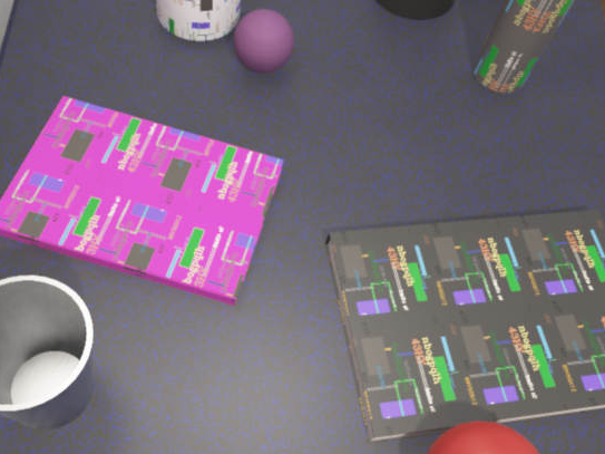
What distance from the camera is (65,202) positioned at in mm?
519

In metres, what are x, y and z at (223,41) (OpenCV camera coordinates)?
(-0.078, -0.181, 0.649)

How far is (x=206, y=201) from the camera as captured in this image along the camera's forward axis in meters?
0.537

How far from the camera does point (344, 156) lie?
0.596 m

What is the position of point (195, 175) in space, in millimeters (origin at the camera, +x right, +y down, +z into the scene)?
(-89, -43, 549)

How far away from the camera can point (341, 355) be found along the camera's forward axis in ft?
1.636

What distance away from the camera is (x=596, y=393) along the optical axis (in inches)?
19.34

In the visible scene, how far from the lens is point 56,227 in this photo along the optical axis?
507mm

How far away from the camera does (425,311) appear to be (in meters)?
0.507

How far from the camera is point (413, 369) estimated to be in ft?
1.579

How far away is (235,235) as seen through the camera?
20.65 inches
